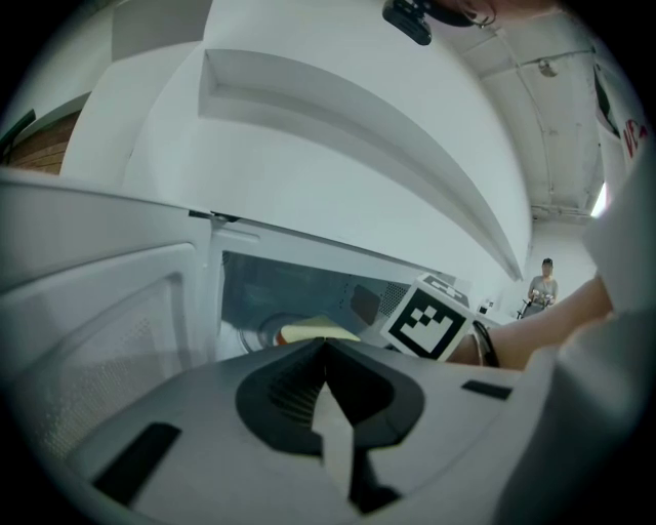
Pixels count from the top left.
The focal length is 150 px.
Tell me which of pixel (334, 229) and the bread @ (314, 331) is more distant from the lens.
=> Pixel (334, 229) is further away.
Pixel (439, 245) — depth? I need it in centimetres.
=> 72.3 centimetres or so.
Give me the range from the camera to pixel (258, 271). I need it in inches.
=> 15.2 inches from the camera.
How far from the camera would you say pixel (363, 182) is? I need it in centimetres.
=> Around 52.0 centimetres.
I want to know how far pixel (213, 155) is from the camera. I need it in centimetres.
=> Around 34.9 centimetres.
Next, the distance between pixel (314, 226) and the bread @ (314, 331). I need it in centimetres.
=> About 33.4 centimetres.
